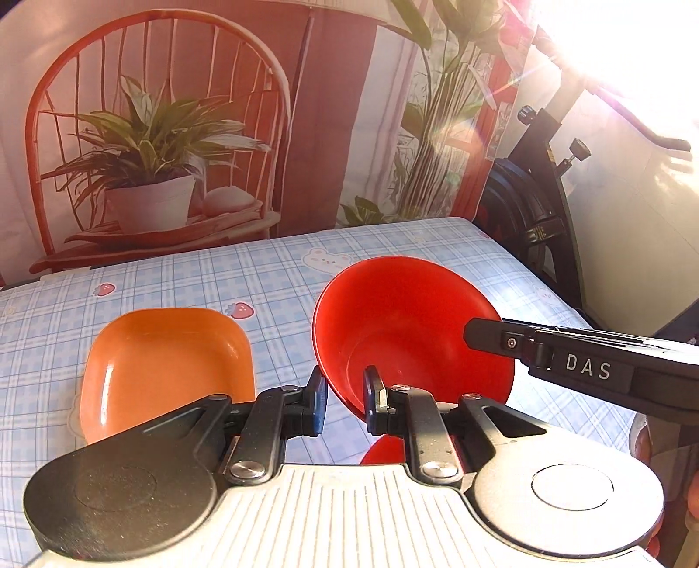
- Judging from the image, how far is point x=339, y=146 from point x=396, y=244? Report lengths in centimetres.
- about 18.4 centimeters
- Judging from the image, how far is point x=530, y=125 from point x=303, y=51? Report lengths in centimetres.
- about 58.4 centimeters
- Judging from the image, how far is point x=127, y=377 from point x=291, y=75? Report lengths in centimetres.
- about 40.3 centimeters
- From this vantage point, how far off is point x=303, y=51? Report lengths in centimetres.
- about 34.5 centimeters
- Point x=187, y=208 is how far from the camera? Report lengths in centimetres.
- about 43.3 centimeters
